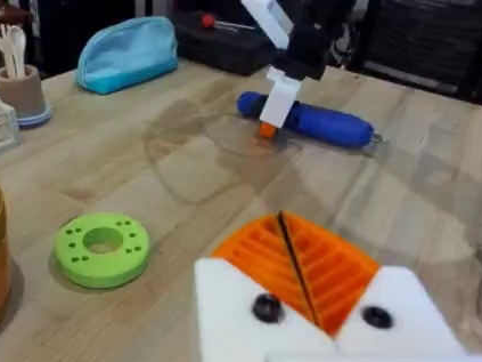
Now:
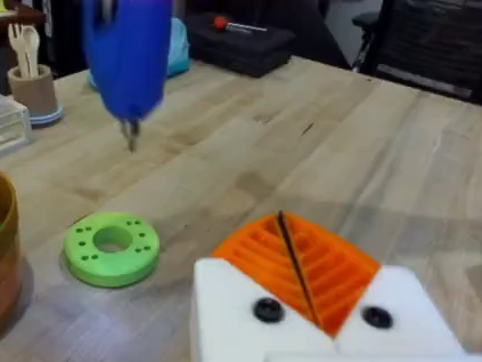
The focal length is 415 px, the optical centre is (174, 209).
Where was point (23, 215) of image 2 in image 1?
[11, 217]
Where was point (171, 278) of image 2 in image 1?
[163, 278]
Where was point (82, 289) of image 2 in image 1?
[73, 291]
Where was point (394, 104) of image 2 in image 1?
[382, 101]
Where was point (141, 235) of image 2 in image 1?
[132, 236]
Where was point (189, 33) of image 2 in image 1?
[177, 32]
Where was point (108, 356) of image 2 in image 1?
[100, 358]
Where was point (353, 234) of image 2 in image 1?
[343, 231]
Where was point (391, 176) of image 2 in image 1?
[379, 172]
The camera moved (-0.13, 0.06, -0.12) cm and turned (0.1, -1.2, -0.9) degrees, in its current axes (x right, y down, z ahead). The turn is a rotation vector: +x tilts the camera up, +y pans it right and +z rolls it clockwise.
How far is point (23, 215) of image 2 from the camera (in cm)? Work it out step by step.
In image 1: (11, 217)
Lens distortion: small
Without the rotation = (11, 217) rotated by (-0.1, 1.2, 0.9) degrees = (21, 215)
Disparity in x = 21 − 23 = -2 px, too small to triangulate
Estimated depth ≈ 43.9 cm
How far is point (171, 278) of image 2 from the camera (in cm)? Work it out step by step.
In image 1: (163, 278)
Lens distortion: small
Without the rotation = (163, 278) rotated by (-0.1, 1.2, 0.9) degrees = (171, 279)
Disparity in y = 279 − 278 = 1 px, too small to triangulate
Estimated depth ≈ 38.5 cm
